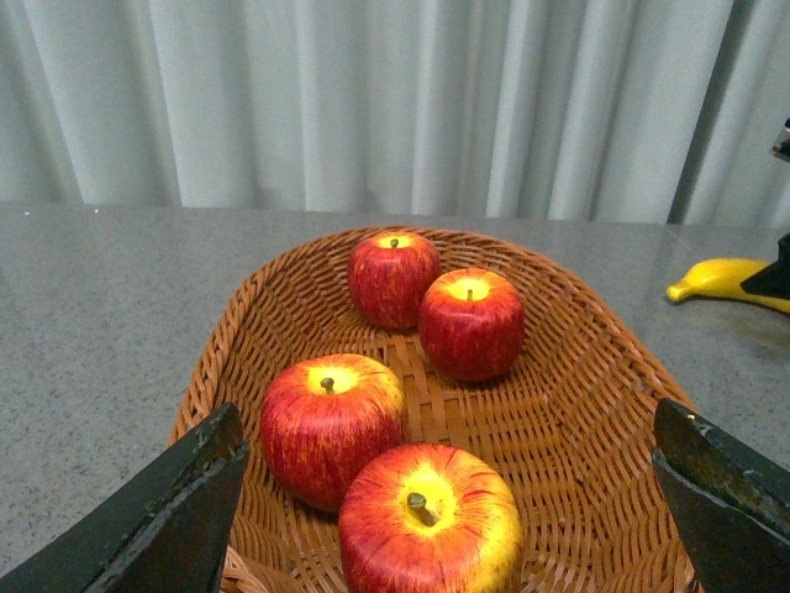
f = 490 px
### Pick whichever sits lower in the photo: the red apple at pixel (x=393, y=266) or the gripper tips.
the gripper tips

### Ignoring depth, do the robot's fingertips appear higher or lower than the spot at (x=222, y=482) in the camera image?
higher

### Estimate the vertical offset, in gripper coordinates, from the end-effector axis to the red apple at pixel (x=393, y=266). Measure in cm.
down 8.0

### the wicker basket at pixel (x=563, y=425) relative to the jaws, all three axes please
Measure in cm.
right 9.2, down 14.0, forward 14.0

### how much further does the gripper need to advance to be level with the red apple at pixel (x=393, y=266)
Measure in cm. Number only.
23.4

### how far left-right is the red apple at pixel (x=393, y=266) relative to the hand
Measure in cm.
left 0.9

